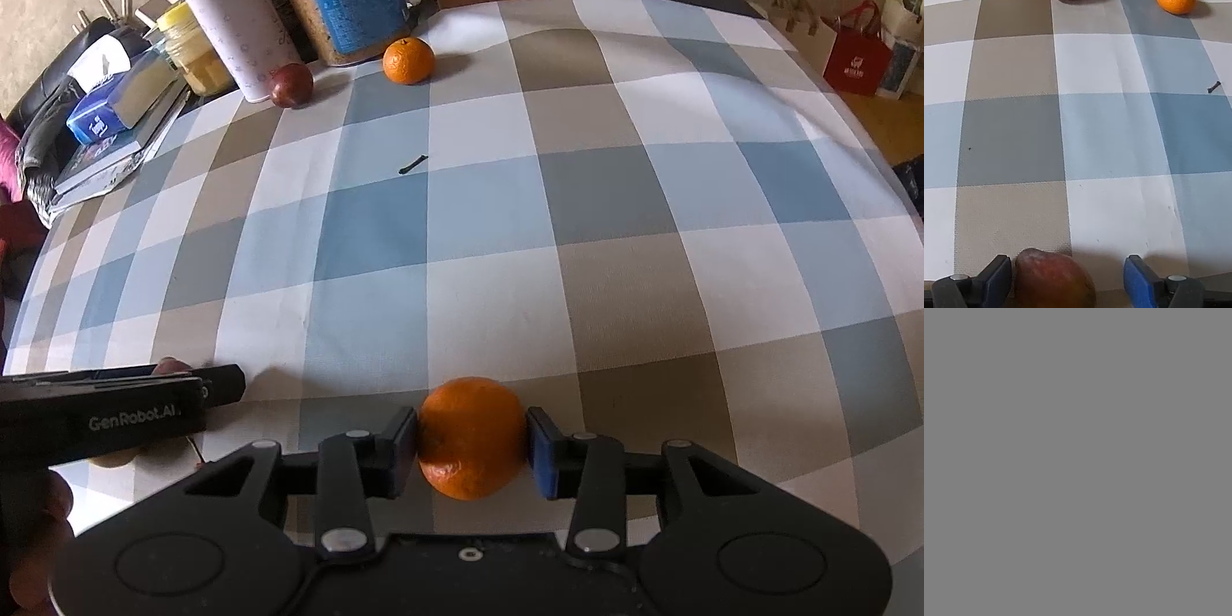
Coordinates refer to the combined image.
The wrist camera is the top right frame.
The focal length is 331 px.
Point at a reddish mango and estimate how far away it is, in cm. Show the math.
Position in the image: (1055, 295)
Opposite edges: (1014, 291), (1095, 291)
Span in the image = 1095 - 1014 = 81 px
Physical span ≈ 3.6 cm
Depth = focal length * physical span / span in the image = 331 * 3.6 / 81 = 14.7 cm
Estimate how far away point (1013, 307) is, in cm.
15.9
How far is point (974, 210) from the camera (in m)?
0.18
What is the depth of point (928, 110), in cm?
20.8
